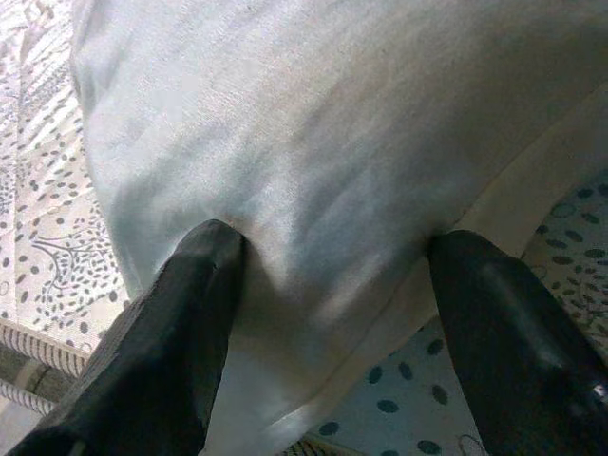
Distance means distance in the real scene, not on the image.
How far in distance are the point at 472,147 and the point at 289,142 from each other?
4.2 cm

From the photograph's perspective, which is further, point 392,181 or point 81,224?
point 81,224

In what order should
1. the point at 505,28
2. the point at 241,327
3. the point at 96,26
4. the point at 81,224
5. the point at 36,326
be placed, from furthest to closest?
the point at 81,224
the point at 36,326
the point at 96,26
the point at 241,327
the point at 505,28

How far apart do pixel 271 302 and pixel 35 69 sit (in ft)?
1.694

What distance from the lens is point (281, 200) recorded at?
0.083 metres

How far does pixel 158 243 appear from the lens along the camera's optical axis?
113 mm

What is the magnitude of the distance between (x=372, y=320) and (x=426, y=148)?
0.043m

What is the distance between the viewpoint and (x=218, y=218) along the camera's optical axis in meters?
0.094

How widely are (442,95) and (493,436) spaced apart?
0.216 feet

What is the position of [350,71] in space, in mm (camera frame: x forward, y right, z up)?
(77, 9, 31)

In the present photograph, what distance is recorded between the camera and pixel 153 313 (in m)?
0.062

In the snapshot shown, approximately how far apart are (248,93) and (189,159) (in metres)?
0.022

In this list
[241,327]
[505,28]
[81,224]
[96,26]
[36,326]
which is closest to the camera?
[505,28]

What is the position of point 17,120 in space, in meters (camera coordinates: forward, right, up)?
(0.394, -0.293, 0.107)

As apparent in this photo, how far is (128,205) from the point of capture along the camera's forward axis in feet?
0.374

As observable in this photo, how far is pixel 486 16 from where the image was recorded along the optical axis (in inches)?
2.96

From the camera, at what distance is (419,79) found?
0.077 m

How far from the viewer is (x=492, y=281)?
71mm

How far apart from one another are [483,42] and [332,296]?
2.44 inches

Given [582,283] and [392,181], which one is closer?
[392,181]

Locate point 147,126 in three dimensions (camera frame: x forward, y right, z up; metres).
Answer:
(0.109, -0.044, 0.028)

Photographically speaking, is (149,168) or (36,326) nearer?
(149,168)

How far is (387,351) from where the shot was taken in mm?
107
